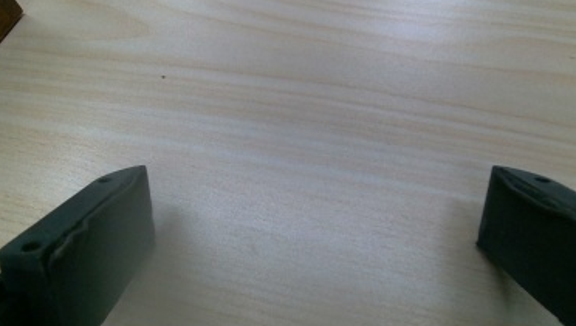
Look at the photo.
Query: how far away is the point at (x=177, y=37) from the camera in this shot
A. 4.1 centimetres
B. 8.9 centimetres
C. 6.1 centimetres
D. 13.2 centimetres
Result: D
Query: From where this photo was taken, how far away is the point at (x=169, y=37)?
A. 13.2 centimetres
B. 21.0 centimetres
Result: A
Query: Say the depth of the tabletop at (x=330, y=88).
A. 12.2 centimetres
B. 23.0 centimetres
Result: A
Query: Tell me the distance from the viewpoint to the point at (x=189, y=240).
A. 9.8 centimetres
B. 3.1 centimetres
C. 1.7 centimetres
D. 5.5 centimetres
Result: A
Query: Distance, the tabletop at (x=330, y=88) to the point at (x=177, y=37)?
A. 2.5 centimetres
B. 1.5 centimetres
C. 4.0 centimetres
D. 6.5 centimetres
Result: D
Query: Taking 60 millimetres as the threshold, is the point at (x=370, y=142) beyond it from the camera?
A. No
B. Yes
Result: B
